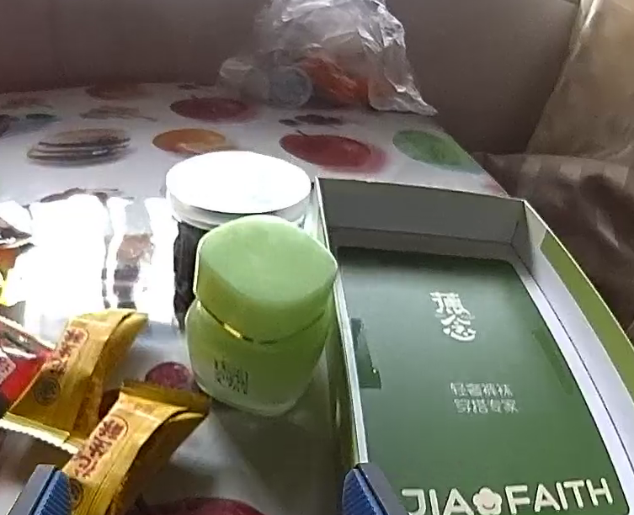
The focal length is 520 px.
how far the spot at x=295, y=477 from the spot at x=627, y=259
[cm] 57.7 centimetres
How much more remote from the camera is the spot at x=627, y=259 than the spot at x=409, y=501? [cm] 40.4 centimetres
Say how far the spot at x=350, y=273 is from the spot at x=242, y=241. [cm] 11.5 centimetres
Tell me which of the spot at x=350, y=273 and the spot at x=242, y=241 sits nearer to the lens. The spot at x=242, y=241
